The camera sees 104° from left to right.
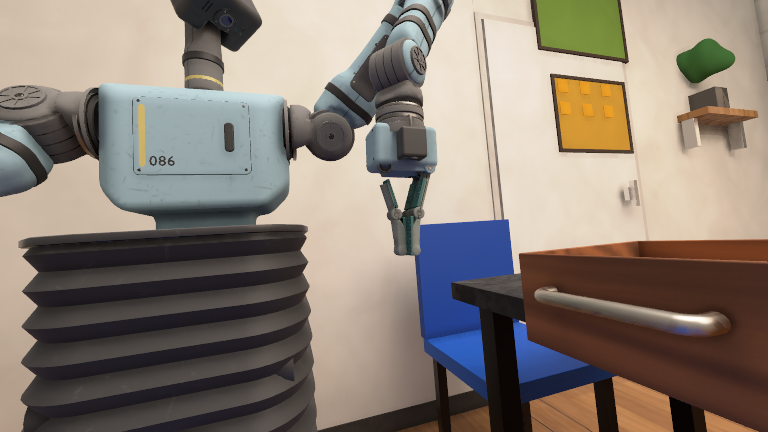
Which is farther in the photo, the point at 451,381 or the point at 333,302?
the point at 451,381

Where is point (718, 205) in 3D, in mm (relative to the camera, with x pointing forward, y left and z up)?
(2248, -2477, 78)

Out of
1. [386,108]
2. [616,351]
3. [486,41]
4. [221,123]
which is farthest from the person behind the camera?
[486,41]

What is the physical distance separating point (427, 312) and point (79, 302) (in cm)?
102.4

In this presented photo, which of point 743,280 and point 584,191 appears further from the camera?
point 584,191

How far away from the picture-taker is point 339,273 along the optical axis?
137.1cm

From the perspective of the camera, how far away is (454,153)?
63.35 inches

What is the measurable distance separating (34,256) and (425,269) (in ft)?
3.385

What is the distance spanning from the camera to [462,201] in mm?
1597

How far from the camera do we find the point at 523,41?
1.801m

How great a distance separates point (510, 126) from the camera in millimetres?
1714

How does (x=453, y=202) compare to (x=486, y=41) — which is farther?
(x=486, y=41)

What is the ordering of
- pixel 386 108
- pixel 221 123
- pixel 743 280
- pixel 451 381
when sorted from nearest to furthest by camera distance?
pixel 743 280, pixel 386 108, pixel 221 123, pixel 451 381

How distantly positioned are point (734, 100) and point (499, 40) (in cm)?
225.5

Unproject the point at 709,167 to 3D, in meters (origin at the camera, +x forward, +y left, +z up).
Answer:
(2.258, -2.420, 0.361)

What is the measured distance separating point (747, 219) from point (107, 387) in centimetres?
369.6

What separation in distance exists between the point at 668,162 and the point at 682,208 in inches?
13.23

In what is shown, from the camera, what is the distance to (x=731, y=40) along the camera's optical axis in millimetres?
2501

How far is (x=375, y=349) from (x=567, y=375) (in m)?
0.797

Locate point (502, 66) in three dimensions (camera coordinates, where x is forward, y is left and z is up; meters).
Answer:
(1.736, -0.678, 0.855)

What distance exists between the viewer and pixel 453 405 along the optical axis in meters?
1.472

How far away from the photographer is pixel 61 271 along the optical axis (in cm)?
31.5

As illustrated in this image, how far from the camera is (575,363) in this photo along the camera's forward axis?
87.1cm
